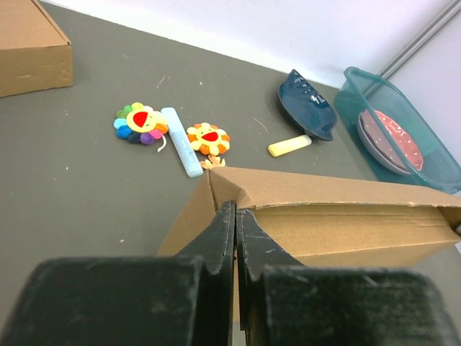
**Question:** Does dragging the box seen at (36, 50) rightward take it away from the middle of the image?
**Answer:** No

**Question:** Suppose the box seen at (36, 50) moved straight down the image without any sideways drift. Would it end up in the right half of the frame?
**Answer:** No

